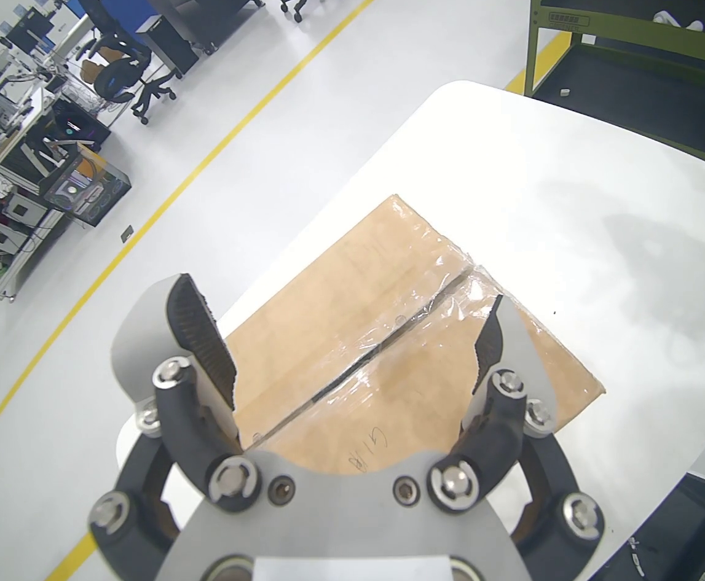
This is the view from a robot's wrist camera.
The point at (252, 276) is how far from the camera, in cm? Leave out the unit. 142.8
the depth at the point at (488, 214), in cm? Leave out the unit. 43.7
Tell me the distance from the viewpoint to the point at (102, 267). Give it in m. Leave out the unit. 1.978
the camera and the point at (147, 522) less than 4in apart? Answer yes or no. yes
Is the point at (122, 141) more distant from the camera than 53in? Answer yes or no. yes
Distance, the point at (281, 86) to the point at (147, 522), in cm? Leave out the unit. 251.0
